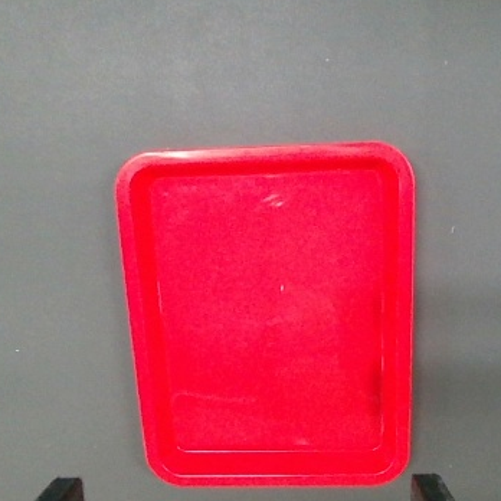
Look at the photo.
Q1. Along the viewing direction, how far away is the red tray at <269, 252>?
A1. 53.3 centimetres

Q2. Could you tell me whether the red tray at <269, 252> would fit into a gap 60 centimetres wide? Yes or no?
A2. Yes

